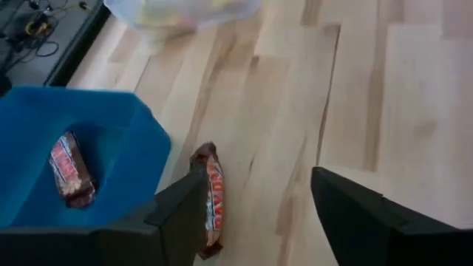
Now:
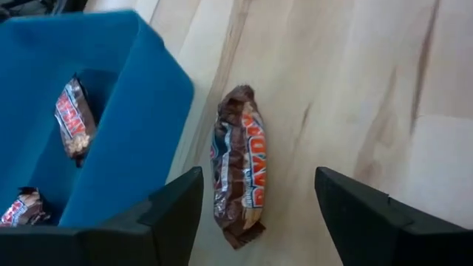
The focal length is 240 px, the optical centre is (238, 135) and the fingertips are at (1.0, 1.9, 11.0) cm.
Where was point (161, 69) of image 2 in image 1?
[149, 133]
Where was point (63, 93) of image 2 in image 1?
[57, 143]
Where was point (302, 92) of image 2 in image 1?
[249, 148]
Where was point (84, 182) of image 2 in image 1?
[95, 215]
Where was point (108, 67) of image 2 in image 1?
[97, 123]
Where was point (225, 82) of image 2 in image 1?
[195, 139]
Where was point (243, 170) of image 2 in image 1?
[207, 203]
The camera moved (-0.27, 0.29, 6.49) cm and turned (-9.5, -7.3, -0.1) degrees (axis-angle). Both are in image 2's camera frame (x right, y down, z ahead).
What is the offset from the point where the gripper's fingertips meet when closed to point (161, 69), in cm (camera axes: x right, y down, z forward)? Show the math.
Match in image 1: (149, 133)
Lens distortion: small
Corrected for the turn = (149, 133) rotated by (9.5, 7.3, 0.1) degrees = (181, 93)
Parallax in y = 93 - 69 = 24 px
Pixels from centre = 93 - 135 = -42 px
Depth = (focal length * move down - pixels from centre * move ahead) / parallax = (240 * 0.29 - (-42) * 6.49) / 24 = (69.6 - (-272.58)) / 24 = 342.18 / 24 = 14.3 cm
Right of the camera = (x - centre x) * depth / focal length = (161 - 238) * 14.3 / 240 = -4.6 cm
Down from the camera = (y - centre y) * depth / focal length = (69 - 135) * 14.3 / 240 = -3.9 cm
Offset = (right, down, depth) - fingertips = (-4.6, -3.9, 14.3) - (1.0, 1.9, 11.0) = (-5.6, -5.8, 3.3) cm
If I closed now, would that point be between the fingertips? no
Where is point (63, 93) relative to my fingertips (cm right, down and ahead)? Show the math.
Match in image 1: (57, 143)
Lens distortion: small
Corrected for the turn = (57, 143) rotated by (9.5, 7.3, 0.1) degrees = (100, 104)
Parallax in x = 100 - 63 = 37 px
Pixels from centre = 100 - 238 = -138 px
Depth = (focal length * move right - pixels from centre * move ahead) / parallax = (240 * (-0.27) - (-138) * 6.49) / 37 = (-64.8 - (-895.62)) / 37 = 830.82 / 37 = 22.5 cm
Right of the camera ~ -16.7 cm
Down from the camera ~ -4.0 cm
Offset = (right, down, depth) - fingertips = (-16.7, -4.0, 22.5) - (1.0, 1.9, 11.0) = (-17.7, -5.9, 11.5) cm
If I closed now, would that point be between the fingertips? no
